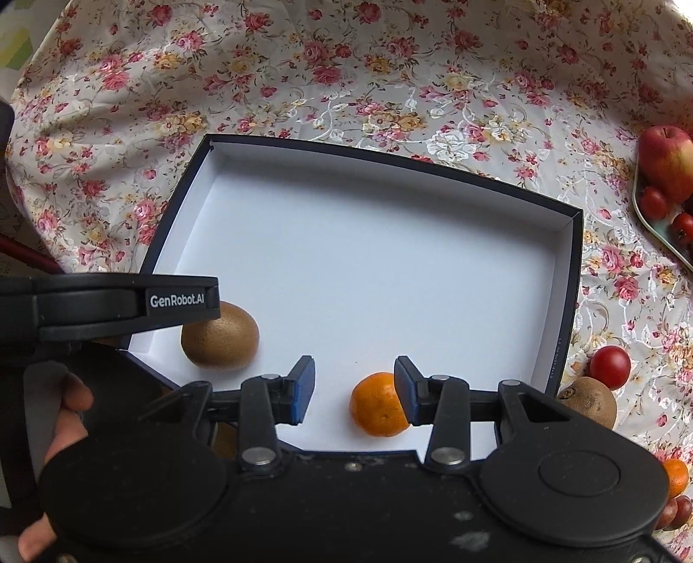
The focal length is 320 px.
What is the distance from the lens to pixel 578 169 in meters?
0.238

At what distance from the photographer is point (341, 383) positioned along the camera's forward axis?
0.219 meters

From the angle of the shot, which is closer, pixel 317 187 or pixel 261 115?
pixel 317 187

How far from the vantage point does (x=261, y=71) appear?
0.947 feet

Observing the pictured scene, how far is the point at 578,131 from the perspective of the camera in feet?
0.815

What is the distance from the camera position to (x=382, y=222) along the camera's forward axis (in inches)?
9.64

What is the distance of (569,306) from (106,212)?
44.2 cm

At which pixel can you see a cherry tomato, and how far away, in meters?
[611,367], 0.169 meters

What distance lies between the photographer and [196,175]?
259 millimetres

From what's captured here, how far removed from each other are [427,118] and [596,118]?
20.3 cm

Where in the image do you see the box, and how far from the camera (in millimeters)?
(568, 277), 184 millimeters

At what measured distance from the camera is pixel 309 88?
1.008 feet

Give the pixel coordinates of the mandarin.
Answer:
(378, 404)

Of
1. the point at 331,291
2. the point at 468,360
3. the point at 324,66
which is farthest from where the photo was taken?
the point at 324,66

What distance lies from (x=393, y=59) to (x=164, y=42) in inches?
9.64

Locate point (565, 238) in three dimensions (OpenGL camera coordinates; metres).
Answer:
(0.152, 0.033, -0.198)

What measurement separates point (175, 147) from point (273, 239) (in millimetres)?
182

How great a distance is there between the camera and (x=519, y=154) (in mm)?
249

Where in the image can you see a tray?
(645, 216)

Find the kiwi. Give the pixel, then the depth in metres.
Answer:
(221, 335), 0.206 metres

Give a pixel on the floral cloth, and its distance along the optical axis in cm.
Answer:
[346,78], 30.1 cm

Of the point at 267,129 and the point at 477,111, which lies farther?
the point at 267,129

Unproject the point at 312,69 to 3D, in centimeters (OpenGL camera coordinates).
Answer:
(-4.8, 23.5, -29.5)
